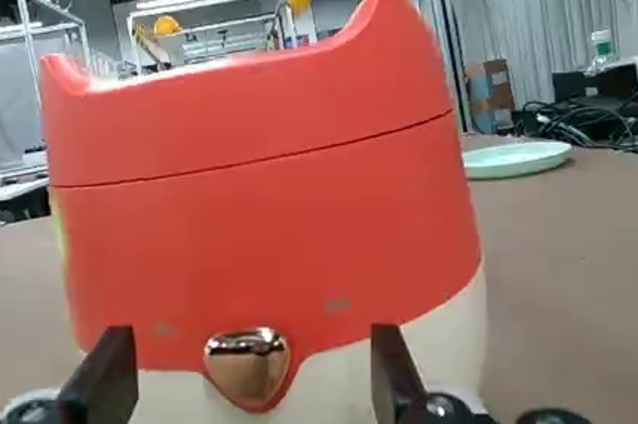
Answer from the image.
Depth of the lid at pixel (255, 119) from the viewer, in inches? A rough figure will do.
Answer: It's roughly 7 inches from the lens.
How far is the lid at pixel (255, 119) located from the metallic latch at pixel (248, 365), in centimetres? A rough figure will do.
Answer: Estimated: 7 centimetres.
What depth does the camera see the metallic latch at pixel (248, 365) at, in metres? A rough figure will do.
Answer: It's roughly 0.17 metres from the lens.
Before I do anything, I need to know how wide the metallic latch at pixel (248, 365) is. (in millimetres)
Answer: 25 millimetres wide.
